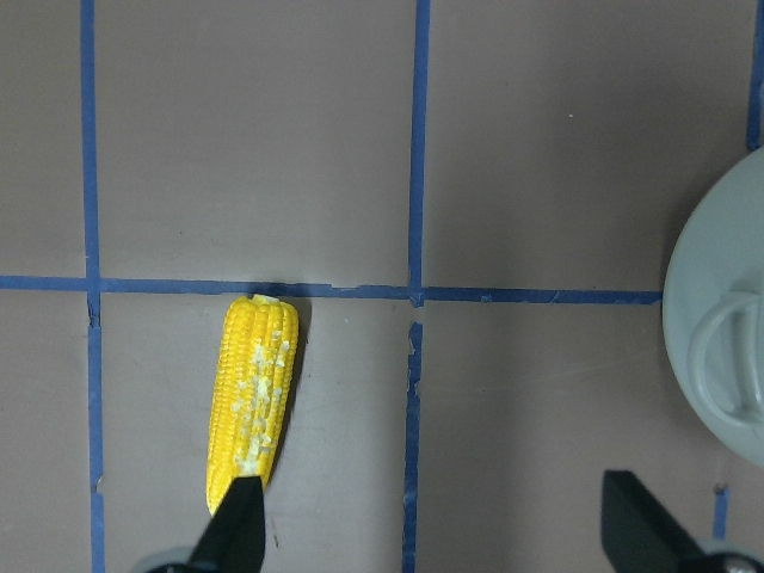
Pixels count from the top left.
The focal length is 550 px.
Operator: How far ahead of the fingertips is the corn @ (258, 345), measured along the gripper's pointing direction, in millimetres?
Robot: About 182 millimetres
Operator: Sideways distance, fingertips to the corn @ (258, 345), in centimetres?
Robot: Left by 9.1 centimetres
